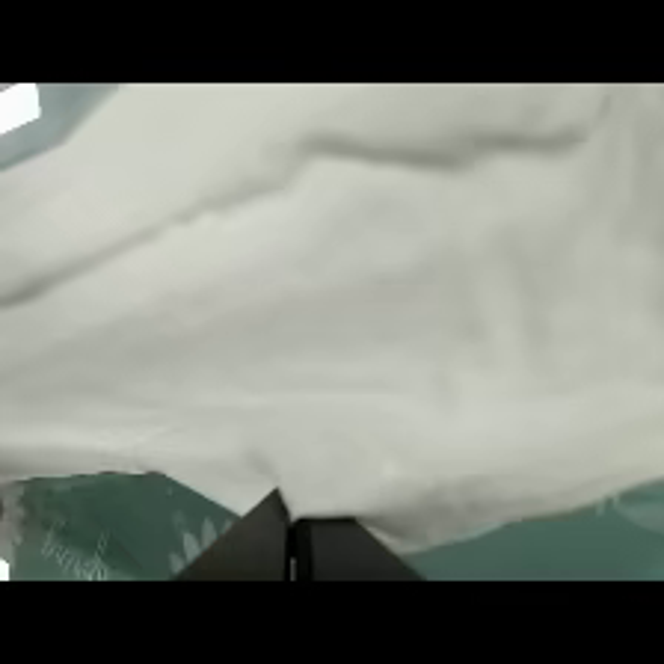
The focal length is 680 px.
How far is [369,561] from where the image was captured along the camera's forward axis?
13.9 cm

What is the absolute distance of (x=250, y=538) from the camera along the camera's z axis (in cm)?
15.1

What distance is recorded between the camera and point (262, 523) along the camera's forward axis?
0.527ft

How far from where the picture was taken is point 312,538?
6.12 inches

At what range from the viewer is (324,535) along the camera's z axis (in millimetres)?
154

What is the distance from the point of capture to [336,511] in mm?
169

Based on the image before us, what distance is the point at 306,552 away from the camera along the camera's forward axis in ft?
0.54
